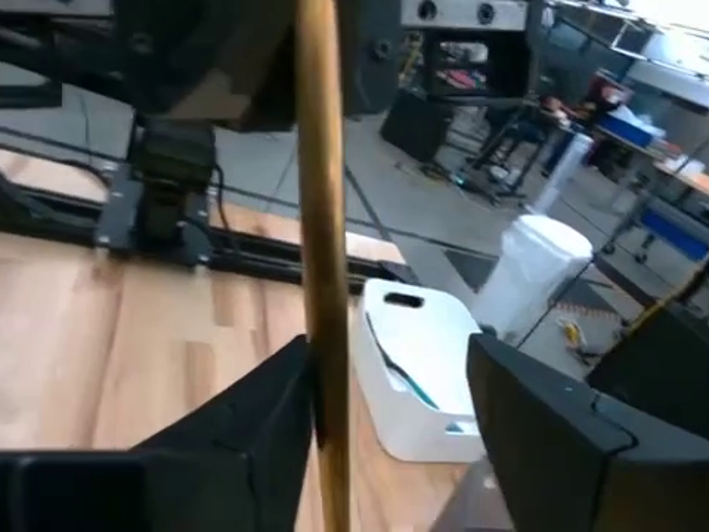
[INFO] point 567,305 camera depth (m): 3.272
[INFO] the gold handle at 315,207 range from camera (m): 0.084
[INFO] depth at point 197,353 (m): 0.471
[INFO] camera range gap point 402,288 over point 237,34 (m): 0.492
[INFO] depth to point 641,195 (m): 4.043
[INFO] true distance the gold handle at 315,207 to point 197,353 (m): 0.425
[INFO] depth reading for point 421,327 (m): 0.617
